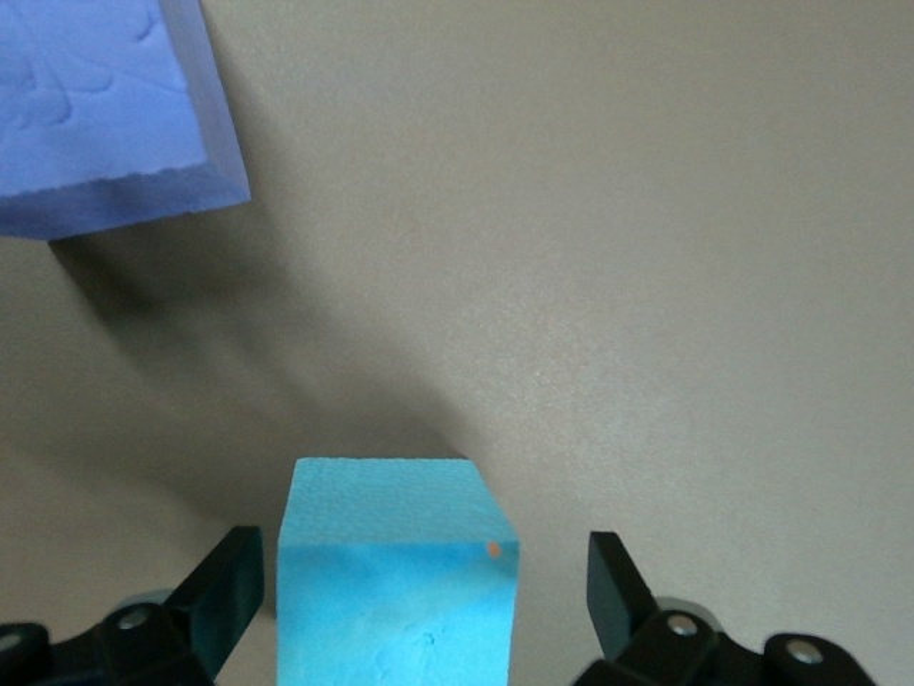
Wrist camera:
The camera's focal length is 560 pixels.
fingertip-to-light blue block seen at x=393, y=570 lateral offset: 5 mm to the left
